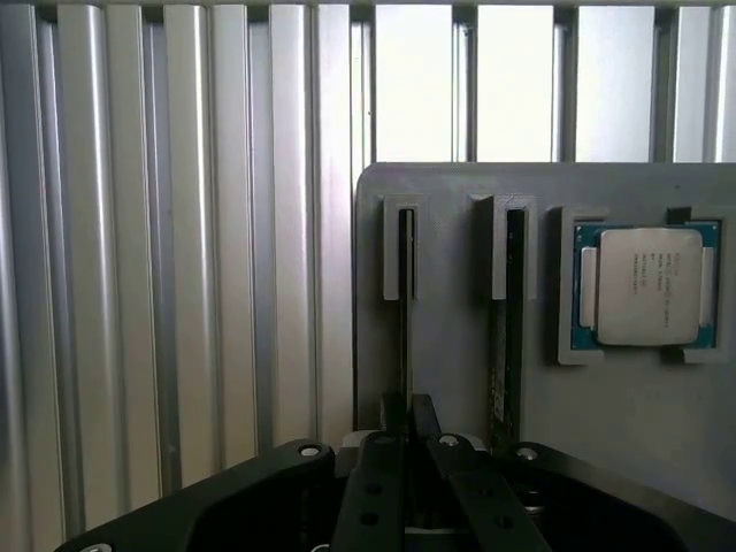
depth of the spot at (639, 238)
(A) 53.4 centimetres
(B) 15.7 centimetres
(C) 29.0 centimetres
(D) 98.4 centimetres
B
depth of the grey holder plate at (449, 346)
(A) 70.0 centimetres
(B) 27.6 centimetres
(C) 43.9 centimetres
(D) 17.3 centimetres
D
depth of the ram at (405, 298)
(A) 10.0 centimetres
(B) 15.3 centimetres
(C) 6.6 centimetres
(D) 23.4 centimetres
B
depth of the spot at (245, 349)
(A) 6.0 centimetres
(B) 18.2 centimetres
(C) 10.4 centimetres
B
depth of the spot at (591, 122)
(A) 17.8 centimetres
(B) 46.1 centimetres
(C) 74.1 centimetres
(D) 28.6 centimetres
A
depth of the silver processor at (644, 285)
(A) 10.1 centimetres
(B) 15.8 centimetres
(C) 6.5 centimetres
B
